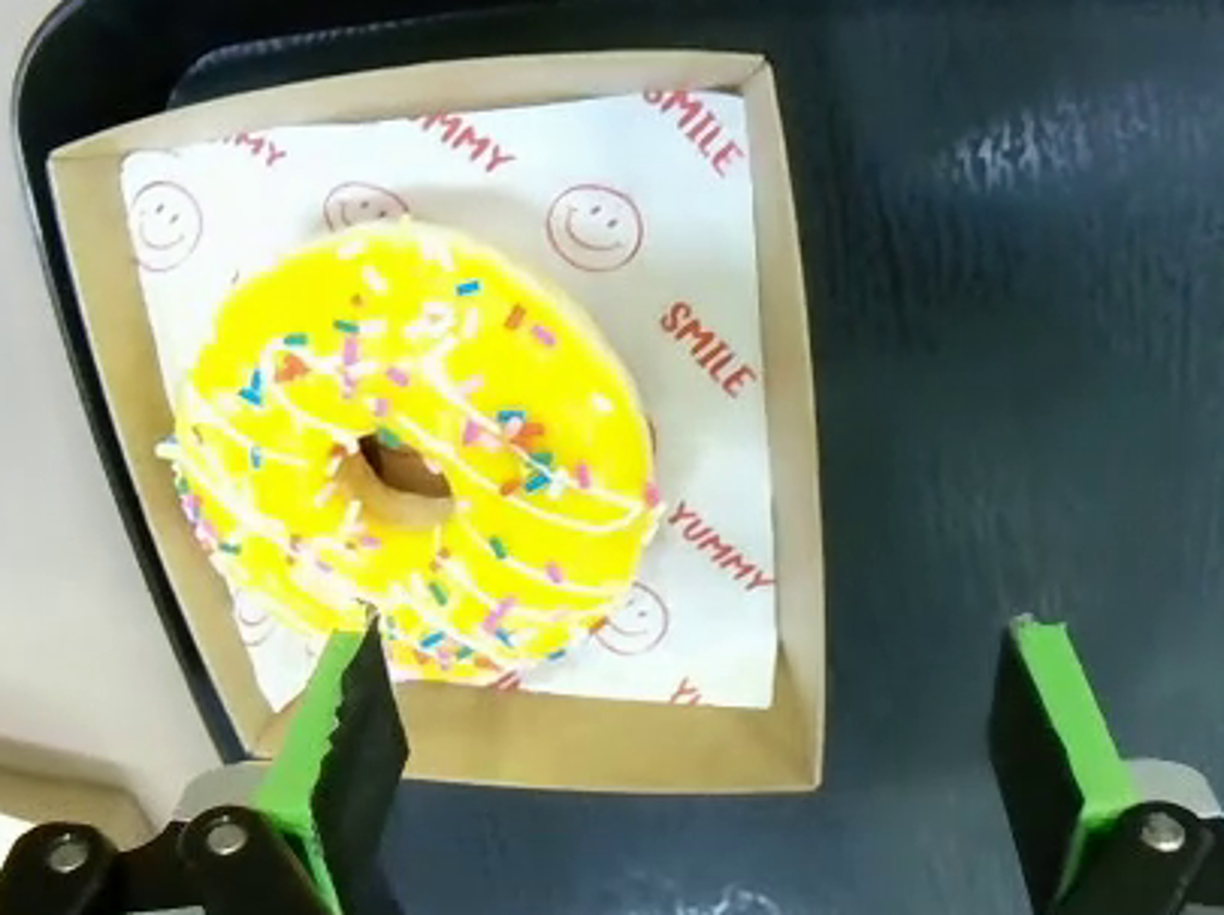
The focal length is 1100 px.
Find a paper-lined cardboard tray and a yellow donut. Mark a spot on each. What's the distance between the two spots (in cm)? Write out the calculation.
Paper-lined cardboard tray: at (708, 107), depth: about 17.9 cm
Yellow donut: at (385, 363), depth: about 17.7 cm
Difference in the image plane: about 6.8 cm
Depth difference = 17.9 - 17.7 = 0.2 cm
Distance = sqrt(difference in the image plane^2 + depth difference^2) = sqrt(6.8^2 + 0.2^2) = 6.8 cm
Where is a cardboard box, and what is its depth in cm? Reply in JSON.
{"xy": [533, 741], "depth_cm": 22.6}
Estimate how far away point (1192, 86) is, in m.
0.182
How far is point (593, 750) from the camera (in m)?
0.223
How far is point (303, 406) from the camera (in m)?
0.184
